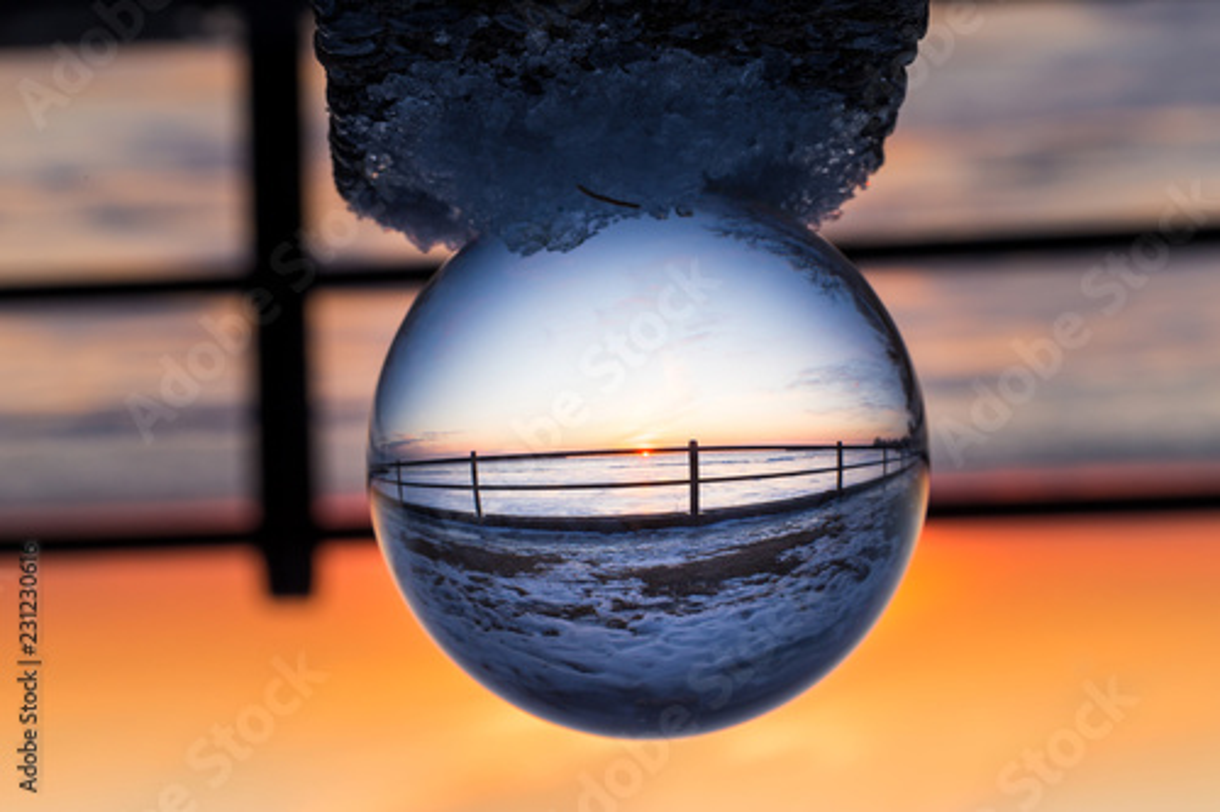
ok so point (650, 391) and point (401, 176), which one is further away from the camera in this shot Point (401, 176).
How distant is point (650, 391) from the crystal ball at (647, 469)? 0.011m.
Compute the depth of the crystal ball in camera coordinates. 0.216m.
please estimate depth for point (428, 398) 0.228m.
